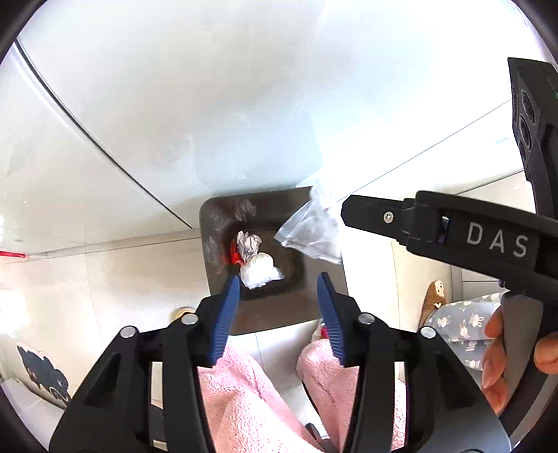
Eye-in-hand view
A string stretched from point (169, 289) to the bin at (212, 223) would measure 417 mm.
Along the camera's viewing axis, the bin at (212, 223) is 290 mm out.
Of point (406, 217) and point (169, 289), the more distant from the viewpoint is point (169, 289).
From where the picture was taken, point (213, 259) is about 280 mm away.
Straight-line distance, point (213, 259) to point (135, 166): 160 mm.
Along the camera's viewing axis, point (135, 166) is 167 mm out.
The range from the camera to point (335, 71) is 101 mm.
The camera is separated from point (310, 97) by 125 mm.
